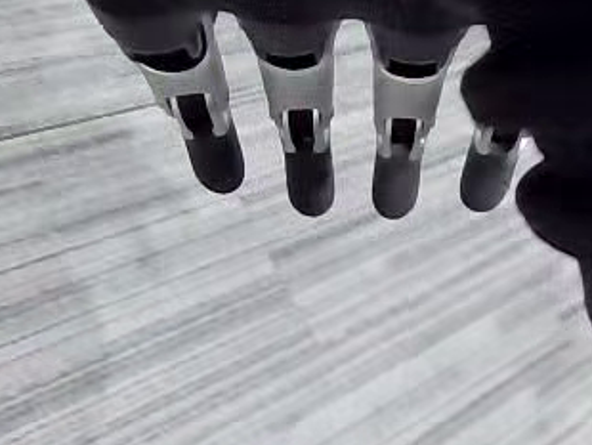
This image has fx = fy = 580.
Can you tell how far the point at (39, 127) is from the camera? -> Close to 62.6 cm.
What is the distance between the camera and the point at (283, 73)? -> That's 14.9 cm.
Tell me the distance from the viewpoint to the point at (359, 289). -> About 65.3 cm from the camera.
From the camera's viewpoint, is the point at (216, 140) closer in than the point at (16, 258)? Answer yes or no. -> Yes
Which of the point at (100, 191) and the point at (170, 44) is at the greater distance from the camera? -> Farther: the point at (100, 191)
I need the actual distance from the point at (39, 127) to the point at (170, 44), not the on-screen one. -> That's roughly 54.7 cm.
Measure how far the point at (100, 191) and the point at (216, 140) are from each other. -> roughly 47.9 cm
